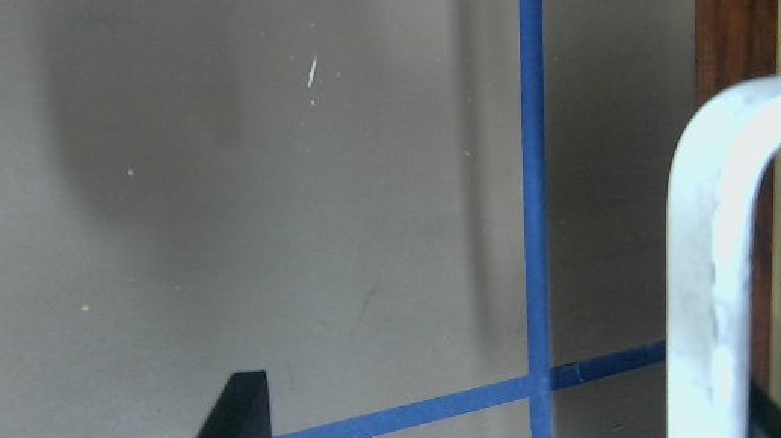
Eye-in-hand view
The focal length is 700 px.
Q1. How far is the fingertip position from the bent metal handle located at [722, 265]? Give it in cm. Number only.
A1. 6.2

